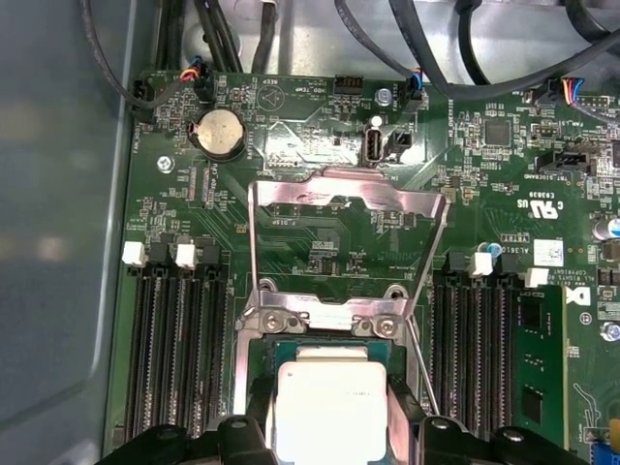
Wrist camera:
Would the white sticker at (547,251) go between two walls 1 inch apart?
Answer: yes
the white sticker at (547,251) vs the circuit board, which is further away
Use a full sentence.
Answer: Between the white sticker at (547,251) and the circuit board, the object deeper in the scene is the white sticker.
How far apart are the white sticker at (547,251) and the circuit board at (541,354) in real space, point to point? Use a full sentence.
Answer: The straight-line distance between the white sticker at (547,251) and the circuit board at (541,354) is 1.9 inches.
